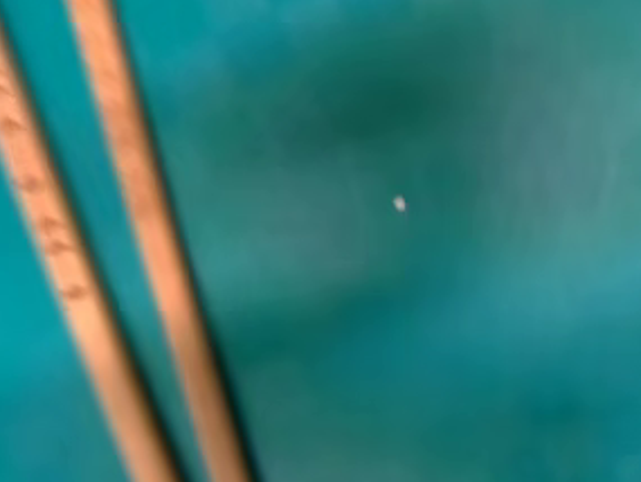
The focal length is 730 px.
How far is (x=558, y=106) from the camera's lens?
0.14 meters

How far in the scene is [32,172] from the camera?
15.7 cm

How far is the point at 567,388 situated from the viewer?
5.69 inches

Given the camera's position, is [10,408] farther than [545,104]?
Yes

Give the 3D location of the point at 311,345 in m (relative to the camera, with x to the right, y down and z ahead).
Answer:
(-0.001, 0.021, 0.152)

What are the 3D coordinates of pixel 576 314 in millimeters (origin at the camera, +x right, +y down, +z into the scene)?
(52, 15, 143)

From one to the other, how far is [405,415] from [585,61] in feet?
0.26

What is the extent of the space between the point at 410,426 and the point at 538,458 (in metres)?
0.03

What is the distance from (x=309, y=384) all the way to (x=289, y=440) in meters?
0.01

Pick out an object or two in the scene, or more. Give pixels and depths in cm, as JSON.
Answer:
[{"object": "chopsticks", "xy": [97, 307], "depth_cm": 15.6}]

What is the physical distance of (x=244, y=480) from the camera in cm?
15.5

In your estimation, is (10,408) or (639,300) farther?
(10,408)

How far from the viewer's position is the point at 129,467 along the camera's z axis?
0.16 meters

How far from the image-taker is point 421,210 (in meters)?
0.15

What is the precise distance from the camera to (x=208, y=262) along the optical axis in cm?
15.4

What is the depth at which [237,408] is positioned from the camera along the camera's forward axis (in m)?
0.15
